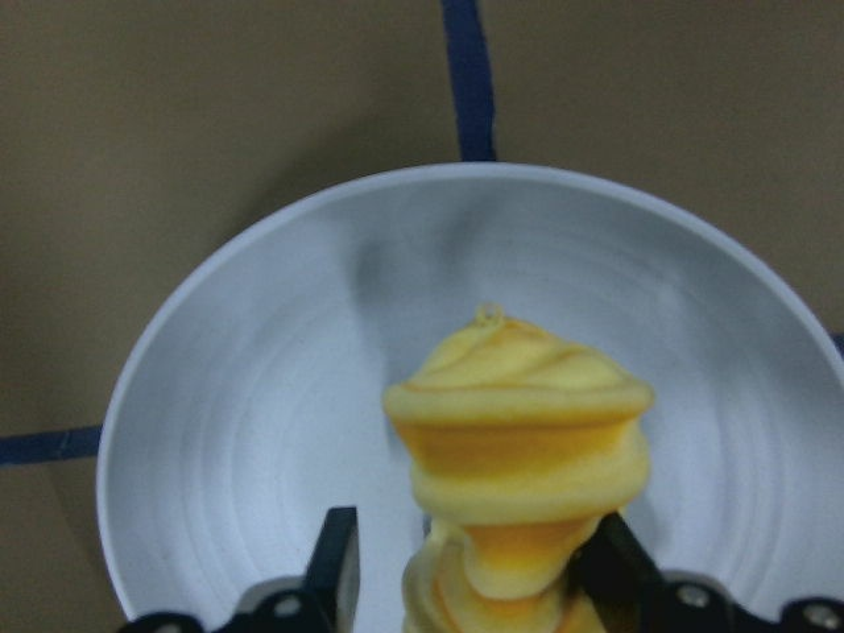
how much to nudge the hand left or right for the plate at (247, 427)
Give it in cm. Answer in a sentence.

The arm's lateral step to align the jaws with the plate is 6.3 cm left.

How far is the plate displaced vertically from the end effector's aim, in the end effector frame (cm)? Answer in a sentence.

Relative to where the jaws point in the wrist view, the plate is 2.3 cm up.

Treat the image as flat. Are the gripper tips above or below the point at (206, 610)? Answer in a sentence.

In the image, the gripper tips are above the point at (206, 610).

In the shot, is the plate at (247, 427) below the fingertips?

No.

